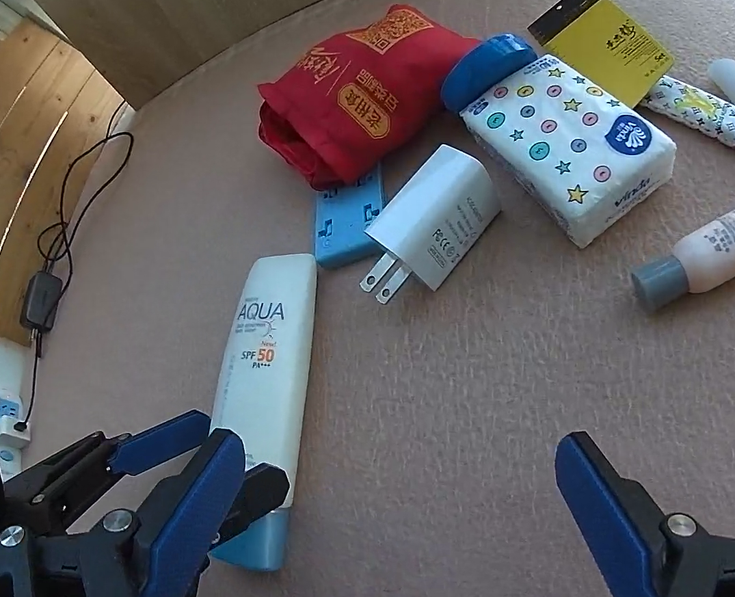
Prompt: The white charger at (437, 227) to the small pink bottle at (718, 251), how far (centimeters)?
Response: 10.0cm

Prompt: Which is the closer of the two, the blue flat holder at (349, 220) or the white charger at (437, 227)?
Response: the white charger

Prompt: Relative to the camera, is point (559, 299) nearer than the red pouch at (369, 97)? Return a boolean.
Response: true

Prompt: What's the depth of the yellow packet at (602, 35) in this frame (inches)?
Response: 6.1in

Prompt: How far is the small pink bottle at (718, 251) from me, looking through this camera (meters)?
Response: 0.102m

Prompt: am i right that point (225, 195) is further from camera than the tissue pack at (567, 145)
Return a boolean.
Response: true

